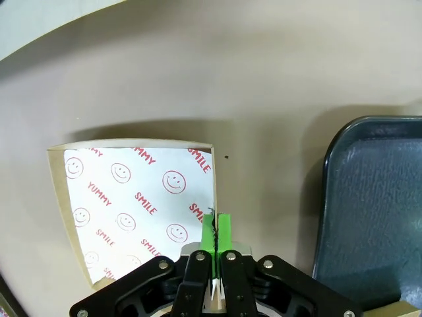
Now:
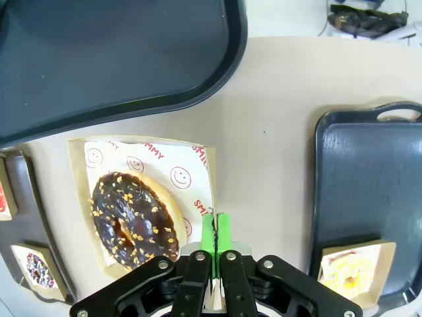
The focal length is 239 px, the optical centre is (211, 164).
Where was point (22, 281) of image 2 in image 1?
out of view
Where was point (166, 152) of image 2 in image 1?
moved
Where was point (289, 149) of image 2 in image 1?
[274, 187]
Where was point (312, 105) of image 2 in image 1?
[321, 104]
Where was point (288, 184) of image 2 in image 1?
[270, 243]
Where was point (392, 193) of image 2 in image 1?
out of view
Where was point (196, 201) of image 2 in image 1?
moved
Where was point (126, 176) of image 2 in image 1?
moved
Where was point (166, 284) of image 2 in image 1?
on the gripper
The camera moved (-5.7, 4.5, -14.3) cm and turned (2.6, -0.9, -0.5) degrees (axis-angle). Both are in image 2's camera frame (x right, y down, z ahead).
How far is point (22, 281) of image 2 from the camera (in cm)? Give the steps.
Same point in image 1: out of view, so can't triangulate
Estimated depth ≈ 48.4 cm
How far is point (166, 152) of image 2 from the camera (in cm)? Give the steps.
Same point in image 1: it moved, so can't triangulate
Estimated depth ≈ 15.7 cm
